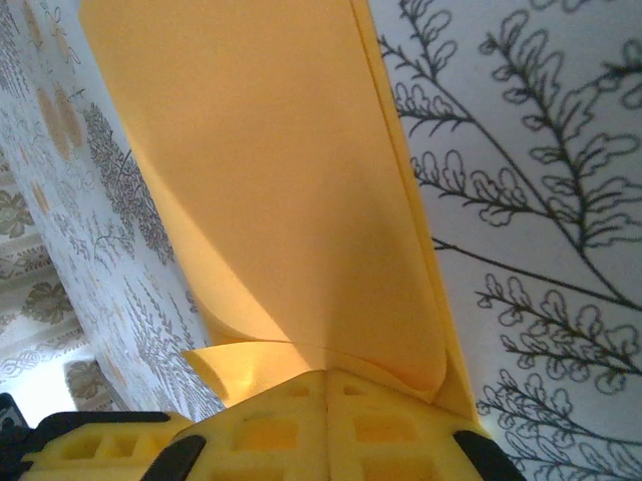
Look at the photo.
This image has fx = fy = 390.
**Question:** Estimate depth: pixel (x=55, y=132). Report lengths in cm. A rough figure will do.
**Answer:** 22

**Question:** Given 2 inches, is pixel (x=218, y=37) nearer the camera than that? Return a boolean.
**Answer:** False

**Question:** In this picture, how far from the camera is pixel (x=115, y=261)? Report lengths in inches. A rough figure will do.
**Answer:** 9

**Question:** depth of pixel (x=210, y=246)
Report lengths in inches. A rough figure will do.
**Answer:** 5

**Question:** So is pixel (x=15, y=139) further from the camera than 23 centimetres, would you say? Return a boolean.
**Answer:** True

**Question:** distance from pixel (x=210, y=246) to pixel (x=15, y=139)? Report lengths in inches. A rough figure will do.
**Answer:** 14

